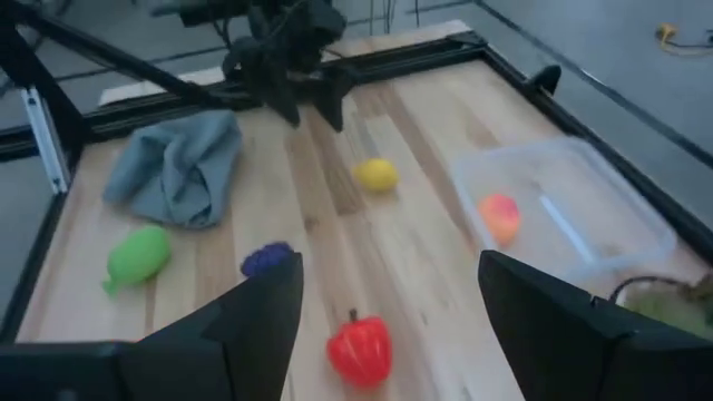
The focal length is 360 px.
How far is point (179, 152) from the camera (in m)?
0.462
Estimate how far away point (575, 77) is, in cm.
225.4
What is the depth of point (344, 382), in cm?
32.9
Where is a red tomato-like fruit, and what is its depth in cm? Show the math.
Position in the image: (360, 345)
Edges: (343, 377), (384, 323)
Size in pixels = √((384 − 343)² + (377 − 323)²) = 68 px
Real size ≈ 5.6 cm
Depth = focal length × real size / size in pixels = 360 × 5.6 / 68 = 29.6 cm
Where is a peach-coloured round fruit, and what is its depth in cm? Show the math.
Position in the image: (498, 211)
Edges: (491, 195), (513, 239)
Size in pixels = √((513 − 491)² + (239 − 195)²) = 49 px
Real size ≈ 5.5 cm
Depth = focal length × real size / size in pixels = 360 × 5.5 / 49 = 40.4 cm
